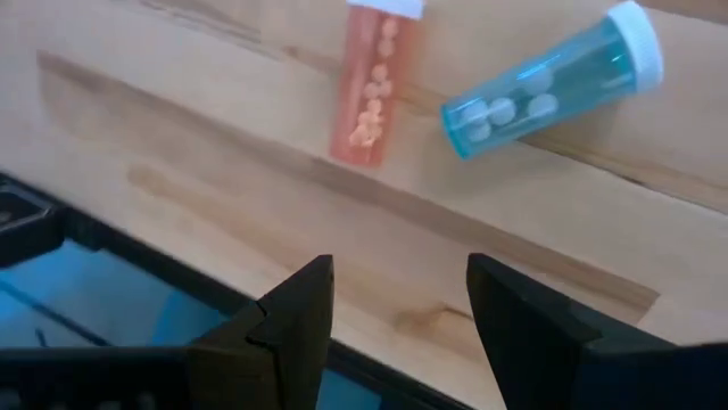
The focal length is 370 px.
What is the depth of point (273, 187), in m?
0.185
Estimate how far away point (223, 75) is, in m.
0.174
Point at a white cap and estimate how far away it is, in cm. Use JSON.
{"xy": [628, 16], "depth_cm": 10.7}
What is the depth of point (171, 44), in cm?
17.9
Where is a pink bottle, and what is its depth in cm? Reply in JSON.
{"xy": [382, 18], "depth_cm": 14.3}
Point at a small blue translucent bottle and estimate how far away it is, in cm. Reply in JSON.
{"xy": [603, 66], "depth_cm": 11.6}
